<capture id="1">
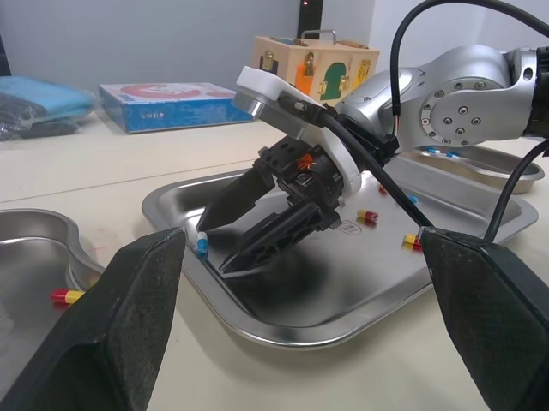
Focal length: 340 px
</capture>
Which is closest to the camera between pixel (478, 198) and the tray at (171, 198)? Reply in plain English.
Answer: Of pixel (478, 198) and the tray at (171, 198), the lower depth value goes to the tray at (171, 198).
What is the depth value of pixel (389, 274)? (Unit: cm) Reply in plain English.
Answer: As far as I can tell, pixel (389, 274) is 23.3 centimetres from the camera.
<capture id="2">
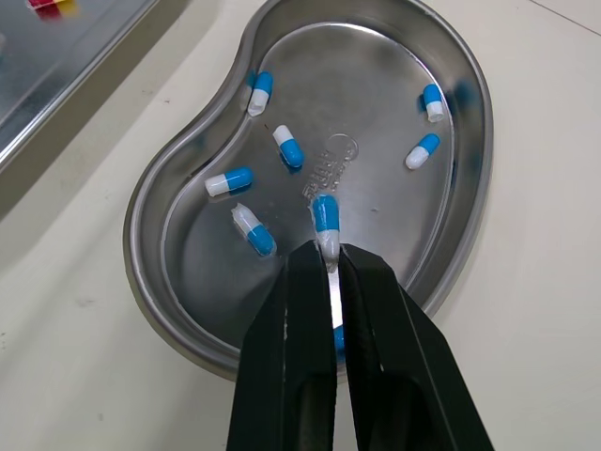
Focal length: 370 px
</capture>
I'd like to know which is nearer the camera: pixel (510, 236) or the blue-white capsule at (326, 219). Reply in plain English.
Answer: In the depth comparison of pixel (510, 236) and the blue-white capsule at (326, 219), the closer one is the blue-white capsule at (326, 219).
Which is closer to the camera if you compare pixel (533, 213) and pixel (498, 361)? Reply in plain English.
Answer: Out of pixel (533, 213) and pixel (498, 361), closest to the camera is pixel (498, 361).
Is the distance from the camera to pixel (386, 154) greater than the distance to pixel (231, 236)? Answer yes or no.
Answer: yes
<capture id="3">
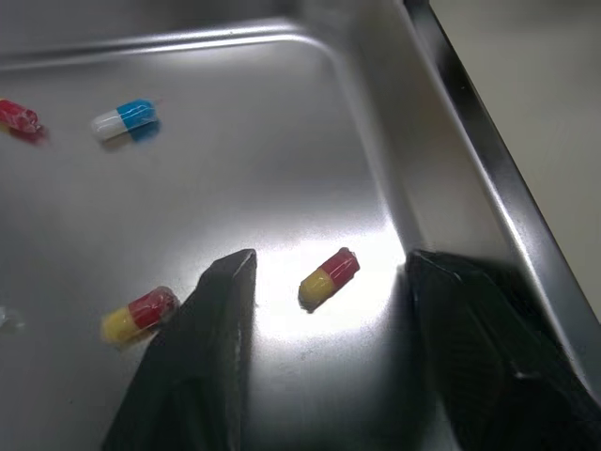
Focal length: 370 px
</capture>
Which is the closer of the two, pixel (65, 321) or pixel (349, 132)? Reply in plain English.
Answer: In the depth comparison of pixel (65, 321) and pixel (349, 132), the closer one is pixel (65, 321).
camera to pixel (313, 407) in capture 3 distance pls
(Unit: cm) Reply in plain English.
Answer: Looking through the camera, pixel (313, 407) in capture 3 is about 9.3 centimetres away.
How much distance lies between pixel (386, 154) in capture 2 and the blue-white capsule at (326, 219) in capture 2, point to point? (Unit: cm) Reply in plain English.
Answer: The distance of pixel (386, 154) in capture 2 from the blue-white capsule at (326, 219) in capture 2 is about 7.8 centimetres.
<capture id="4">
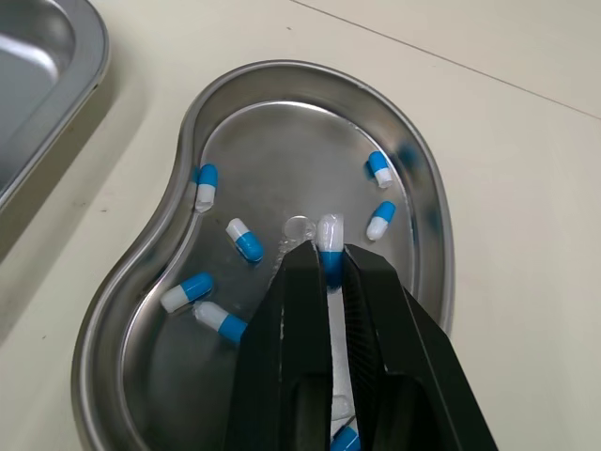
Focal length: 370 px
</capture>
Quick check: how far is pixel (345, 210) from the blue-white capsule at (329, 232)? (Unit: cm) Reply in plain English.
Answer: Pixel (345, 210) and the blue-white capsule at (329, 232) sit about 6.8 centimetres from each other.
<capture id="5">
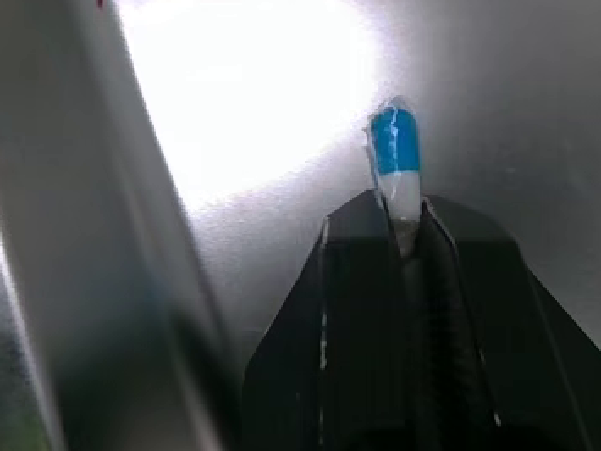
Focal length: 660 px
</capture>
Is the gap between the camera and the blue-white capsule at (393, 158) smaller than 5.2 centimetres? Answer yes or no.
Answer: no
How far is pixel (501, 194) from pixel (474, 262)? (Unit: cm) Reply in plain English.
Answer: The straight-line distance between pixel (501, 194) and pixel (474, 262) is 3.5 centimetres.
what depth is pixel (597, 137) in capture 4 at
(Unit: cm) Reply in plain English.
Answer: Pixel (597, 137) in capture 4 sits 23.4 centimetres from the camera.
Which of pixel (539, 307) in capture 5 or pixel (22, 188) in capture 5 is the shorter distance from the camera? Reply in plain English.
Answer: Of pixel (539, 307) in capture 5 and pixel (22, 188) in capture 5, the lower depth value goes to pixel (539, 307) in capture 5.
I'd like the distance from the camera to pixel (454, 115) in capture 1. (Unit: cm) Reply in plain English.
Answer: Looking through the camera, pixel (454, 115) in capture 1 is about 22.0 centimetres away.
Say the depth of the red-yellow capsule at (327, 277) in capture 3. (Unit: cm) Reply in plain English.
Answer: Seen from the camera, the red-yellow capsule at (327, 277) in capture 3 lies at a depth of 9.9 centimetres.
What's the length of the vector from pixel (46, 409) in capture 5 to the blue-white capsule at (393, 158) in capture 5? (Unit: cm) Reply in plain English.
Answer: A string stretched from pixel (46, 409) in capture 5 to the blue-white capsule at (393, 158) in capture 5 would measure 6.1 centimetres.
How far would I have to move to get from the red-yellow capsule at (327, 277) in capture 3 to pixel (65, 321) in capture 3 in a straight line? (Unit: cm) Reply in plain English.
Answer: The direct distance between the red-yellow capsule at (327, 277) in capture 3 and pixel (65, 321) in capture 3 works out to 7.2 centimetres.
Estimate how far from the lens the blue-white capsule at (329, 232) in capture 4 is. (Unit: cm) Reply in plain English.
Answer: From the lens, the blue-white capsule at (329, 232) in capture 4 is about 10.6 centimetres away.
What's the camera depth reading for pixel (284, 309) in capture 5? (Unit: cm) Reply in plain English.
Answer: Pixel (284, 309) in capture 5 sits 7.7 centimetres from the camera.
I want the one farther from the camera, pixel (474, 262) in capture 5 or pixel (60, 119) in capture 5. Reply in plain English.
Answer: Given pixel (474, 262) in capture 5 and pixel (60, 119) in capture 5, the farther one from the lens is pixel (60, 119) in capture 5.
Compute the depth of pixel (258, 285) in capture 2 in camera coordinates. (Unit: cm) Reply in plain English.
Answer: Measured from the camera, pixel (258, 285) in capture 2 is 14.0 centimetres away.
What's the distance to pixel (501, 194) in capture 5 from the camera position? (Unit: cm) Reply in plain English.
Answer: Pixel (501, 194) in capture 5 appears at a camera distance of 10.7 centimetres.
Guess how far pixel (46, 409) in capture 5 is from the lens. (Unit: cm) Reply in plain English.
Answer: The camera depth at pixel (46, 409) in capture 5 is 8.6 centimetres.
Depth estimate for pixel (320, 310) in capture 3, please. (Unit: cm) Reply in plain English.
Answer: The depth of pixel (320, 310) in capture 3 is 10.4 centimetres.
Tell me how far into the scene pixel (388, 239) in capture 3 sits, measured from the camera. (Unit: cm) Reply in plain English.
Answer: Along the camera's viewing axis, pixel (388, 239) in capture 3 is 11.3 centimetres out.
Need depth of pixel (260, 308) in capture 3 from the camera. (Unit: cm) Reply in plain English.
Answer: Along the camera's viewing axis, pixel (260, 308) in capture 3 is 10.3 centimetres out.
